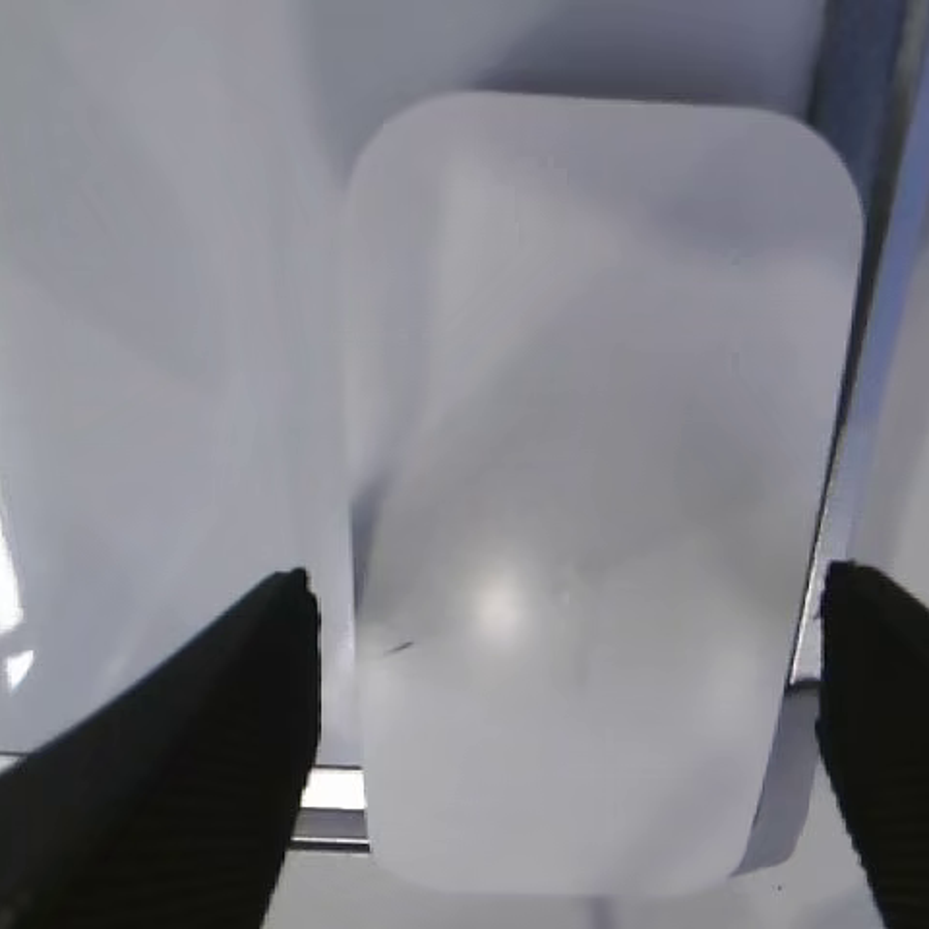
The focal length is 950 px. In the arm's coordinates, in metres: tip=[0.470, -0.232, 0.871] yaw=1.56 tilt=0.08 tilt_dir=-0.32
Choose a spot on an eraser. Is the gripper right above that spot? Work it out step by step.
Eraser: pixel (599, 486)
Where the gripper would land: (564, 590)
Error right in the image ≈ 0.005 m
Error up in the image ≈ 0.016 m
Image right, in the arm's axes = (cos(yaw), sin(yaw)) = (cos(1.56), sin(1.56)) = (0.011, 1.000)
Image up, in the arm's axes = (-sin(yaw), cos(yaw)) = (-1.000, 0.011)
Move = error right × image right + error up × image up = 0.005 × (0.011, 1.000) + 0.016 × (-1.000, 0.011) = (-0.016, 0.005) m
Goal = tip + move = (0.470, -0.232) + (-0.016, 0.005) = (0.454, -0.227) m
Length of the move = √((-0.016)² + 0.005²) = 0.017 m
Lined up (within 0.02 m)? 0.017 < 0.02, so yes
